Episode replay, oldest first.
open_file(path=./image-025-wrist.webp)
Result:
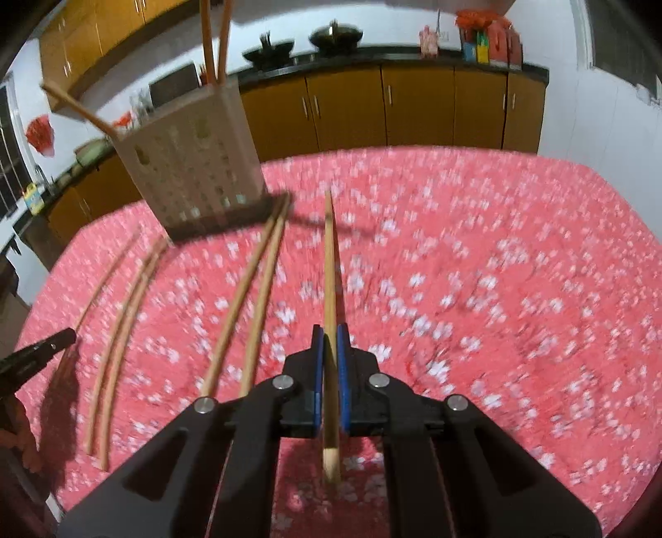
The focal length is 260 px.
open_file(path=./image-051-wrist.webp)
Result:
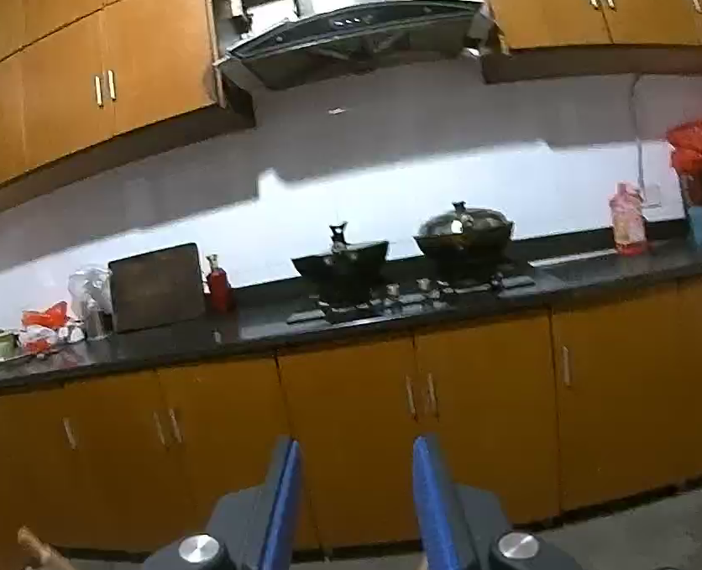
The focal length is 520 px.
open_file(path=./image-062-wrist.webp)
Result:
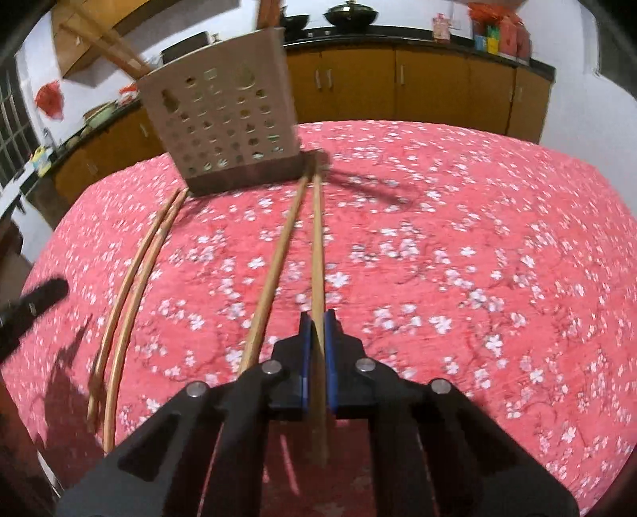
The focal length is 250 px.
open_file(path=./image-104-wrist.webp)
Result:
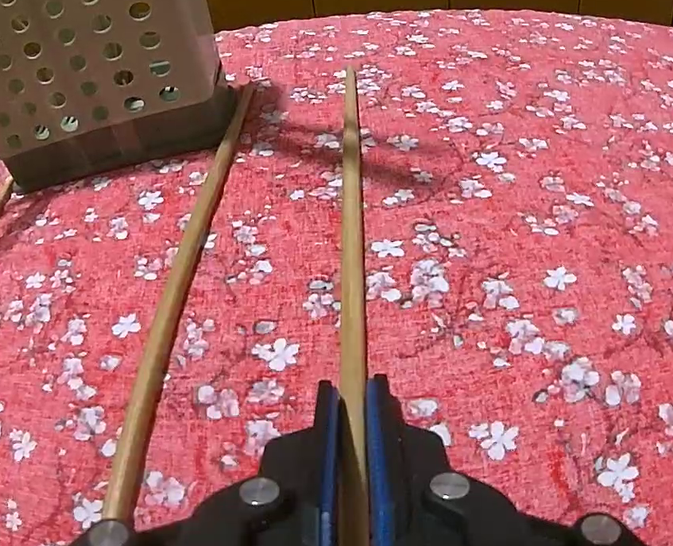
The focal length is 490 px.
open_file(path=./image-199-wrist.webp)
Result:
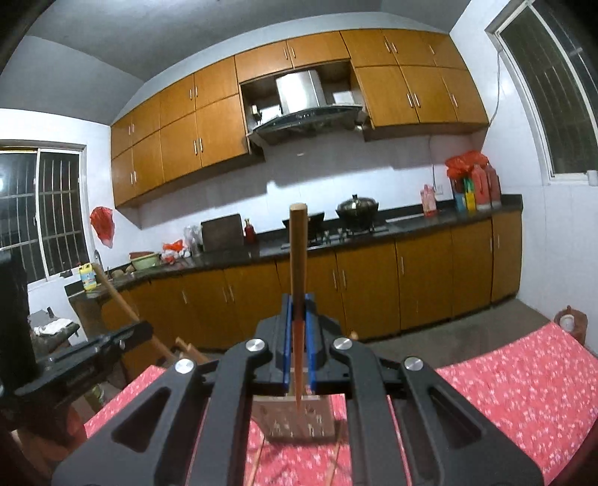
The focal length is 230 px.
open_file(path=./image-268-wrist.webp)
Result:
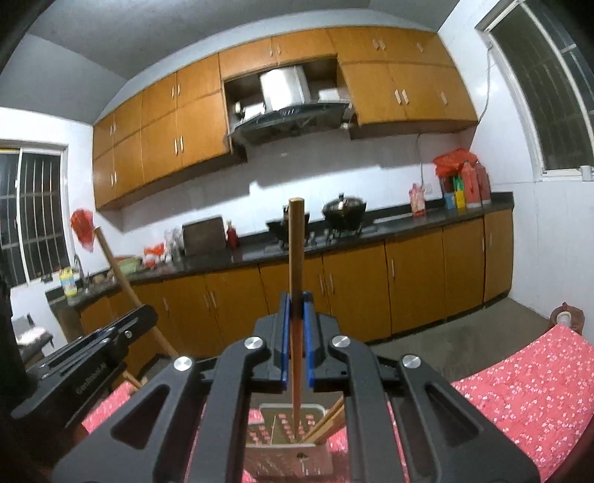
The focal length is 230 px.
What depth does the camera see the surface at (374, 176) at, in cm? 175.8
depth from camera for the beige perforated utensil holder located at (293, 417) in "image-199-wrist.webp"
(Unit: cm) 27.3
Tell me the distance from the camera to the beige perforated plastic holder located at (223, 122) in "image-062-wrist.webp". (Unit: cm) 17.4
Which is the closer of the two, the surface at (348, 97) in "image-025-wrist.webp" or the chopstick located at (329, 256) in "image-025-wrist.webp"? chopstick located at (329, 256) in "image-025-wrist.webp"
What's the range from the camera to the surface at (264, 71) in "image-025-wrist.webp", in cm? 108.7
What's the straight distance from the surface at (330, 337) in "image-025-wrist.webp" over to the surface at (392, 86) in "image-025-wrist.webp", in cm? 135.8
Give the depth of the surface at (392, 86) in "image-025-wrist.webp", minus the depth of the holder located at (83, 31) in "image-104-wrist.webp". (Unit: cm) 85.5
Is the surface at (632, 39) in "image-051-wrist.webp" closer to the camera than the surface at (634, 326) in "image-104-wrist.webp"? nope
